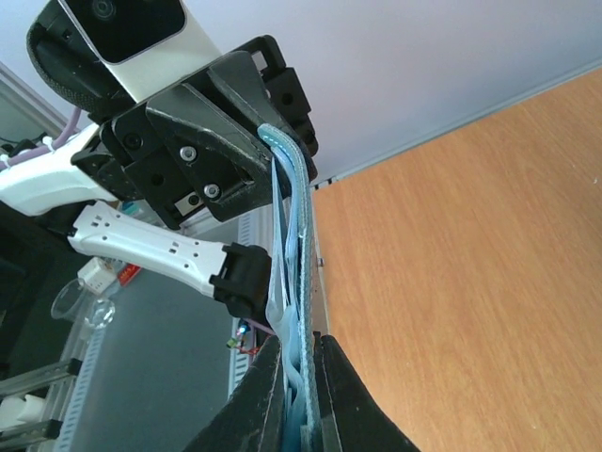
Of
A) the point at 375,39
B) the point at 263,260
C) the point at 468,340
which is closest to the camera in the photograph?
the point at 468,340

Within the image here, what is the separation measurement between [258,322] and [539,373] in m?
0.347

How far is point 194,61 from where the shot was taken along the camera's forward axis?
0.163 metres

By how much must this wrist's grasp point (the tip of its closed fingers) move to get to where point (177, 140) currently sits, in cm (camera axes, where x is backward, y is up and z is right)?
(-6.6, 7.0, -5.3)

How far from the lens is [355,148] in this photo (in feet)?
2.420

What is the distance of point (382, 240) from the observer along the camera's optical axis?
58.0cm

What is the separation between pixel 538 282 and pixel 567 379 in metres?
0.109

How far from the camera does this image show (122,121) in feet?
0.531

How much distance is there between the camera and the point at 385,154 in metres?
0.736

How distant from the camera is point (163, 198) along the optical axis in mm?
192

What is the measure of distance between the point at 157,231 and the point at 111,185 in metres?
0.174

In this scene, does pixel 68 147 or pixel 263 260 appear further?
pixel 263 260

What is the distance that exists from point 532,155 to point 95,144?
562 mm

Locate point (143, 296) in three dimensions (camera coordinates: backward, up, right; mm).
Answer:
(-786, -155, -330)

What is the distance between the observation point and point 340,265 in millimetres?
593

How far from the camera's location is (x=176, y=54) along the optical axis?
159 mm

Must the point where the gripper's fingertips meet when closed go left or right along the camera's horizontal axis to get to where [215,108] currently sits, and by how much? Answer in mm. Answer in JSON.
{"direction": "left", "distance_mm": 32}

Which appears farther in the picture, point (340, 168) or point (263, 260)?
point (340, 168)

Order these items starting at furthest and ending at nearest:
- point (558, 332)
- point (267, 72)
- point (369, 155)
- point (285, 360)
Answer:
point (369, 155) → point (558, 332) → point (267, 72) → point (285, 360)

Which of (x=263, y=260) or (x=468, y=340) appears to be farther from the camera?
(x=263, y=260)

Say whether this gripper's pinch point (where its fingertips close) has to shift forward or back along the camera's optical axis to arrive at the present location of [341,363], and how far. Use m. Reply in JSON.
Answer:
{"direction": "back", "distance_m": 0.022}

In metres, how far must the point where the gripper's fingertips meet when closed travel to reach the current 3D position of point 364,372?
0.417

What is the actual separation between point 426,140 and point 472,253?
0.912ft

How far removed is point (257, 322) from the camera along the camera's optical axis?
0.537 meters

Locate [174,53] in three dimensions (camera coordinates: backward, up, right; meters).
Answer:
(-0.158, 0.073, -0.053)

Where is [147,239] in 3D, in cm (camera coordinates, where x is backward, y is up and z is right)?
(-46.9, -2.1, -19.2)

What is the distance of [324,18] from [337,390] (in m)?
0.599
